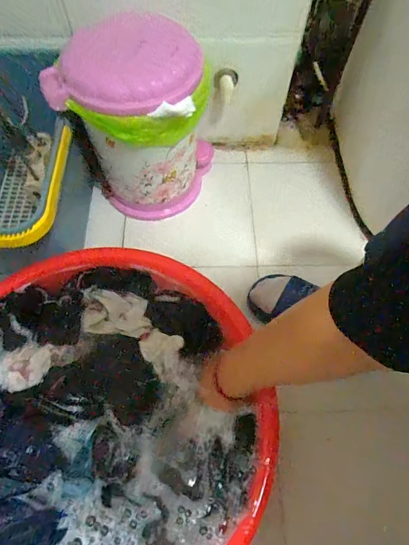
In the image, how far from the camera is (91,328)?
542mm

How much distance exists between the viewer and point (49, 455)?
0.461m

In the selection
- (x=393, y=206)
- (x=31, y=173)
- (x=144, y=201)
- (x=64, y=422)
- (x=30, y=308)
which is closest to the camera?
(x=64, y=422)

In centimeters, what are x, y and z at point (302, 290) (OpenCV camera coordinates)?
(19.3, 3.5, 68.6)

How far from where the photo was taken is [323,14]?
68.6 centimetres

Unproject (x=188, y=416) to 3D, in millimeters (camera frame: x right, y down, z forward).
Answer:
(-23, 205, 493)

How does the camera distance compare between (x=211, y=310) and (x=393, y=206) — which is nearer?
(x=211, y=310)

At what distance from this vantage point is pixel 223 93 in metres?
0.816

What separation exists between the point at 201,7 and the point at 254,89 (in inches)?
9.57

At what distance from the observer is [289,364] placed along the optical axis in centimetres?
52.3

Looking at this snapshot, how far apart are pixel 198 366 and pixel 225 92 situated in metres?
0.635

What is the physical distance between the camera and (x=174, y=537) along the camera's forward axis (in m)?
0.418

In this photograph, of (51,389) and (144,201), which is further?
(144,201)

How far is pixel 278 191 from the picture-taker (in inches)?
33.96

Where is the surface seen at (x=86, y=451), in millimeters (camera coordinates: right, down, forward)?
(-157, 239, 463)

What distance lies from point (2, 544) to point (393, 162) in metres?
1.103

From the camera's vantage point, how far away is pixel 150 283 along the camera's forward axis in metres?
0.585

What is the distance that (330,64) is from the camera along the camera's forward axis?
2.672ft

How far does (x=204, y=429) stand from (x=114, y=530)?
15.8cm

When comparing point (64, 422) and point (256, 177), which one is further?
point (256, 177)

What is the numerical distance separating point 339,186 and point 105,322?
25.35 inches

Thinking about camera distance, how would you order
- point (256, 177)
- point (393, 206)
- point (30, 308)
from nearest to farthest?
point (30, 308), point (256, 177), point (393, 206)

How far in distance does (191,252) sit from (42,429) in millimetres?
560
